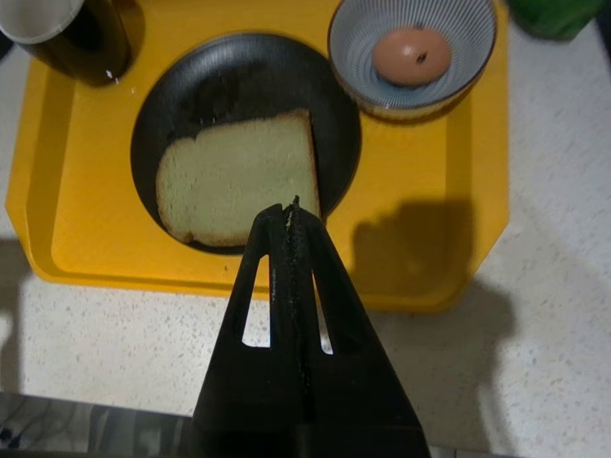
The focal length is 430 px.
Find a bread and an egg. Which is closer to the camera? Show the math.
Bread: at (238, 169), depth ≈ 35.9 cm
Egg: at (413, 49), depth ≈ 32.0 cm
Compare the depths: 32.0 < 35.9
Answer: egg
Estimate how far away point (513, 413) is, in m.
0.316
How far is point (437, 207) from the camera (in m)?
0.349
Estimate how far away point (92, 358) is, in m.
0.401
